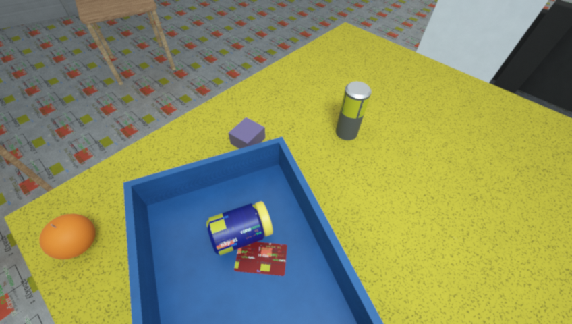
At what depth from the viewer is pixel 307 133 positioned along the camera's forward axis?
0.662m

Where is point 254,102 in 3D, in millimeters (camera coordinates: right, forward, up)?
(-83, 727, 156)

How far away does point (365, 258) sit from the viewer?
48.2cm

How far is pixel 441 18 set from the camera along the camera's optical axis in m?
1.680

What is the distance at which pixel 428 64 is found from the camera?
85.2 centimetres

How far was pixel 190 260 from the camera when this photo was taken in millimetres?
472

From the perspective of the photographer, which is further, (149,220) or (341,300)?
(149,220)

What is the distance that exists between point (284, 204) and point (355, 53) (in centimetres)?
59.4

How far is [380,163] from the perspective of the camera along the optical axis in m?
0.611

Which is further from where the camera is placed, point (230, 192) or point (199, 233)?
point (230, 192)

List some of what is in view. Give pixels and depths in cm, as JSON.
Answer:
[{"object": "card", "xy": [262, 258], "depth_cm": 47.4}, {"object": "jar", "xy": [239, 227], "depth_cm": 44.3}, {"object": "box", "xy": [247, 133], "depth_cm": 60.6}, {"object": "can", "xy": [352, 110], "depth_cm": 57.3}]

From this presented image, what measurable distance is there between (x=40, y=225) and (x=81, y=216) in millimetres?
116

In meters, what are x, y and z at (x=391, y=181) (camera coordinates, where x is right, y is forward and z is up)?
(0.224, 0.582, -0.042)

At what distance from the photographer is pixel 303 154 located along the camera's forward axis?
24.54 inches

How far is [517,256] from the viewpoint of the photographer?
0.489m

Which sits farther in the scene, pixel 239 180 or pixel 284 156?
pixel 239 180

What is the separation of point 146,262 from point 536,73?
2.543 metres

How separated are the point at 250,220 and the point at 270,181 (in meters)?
0.137
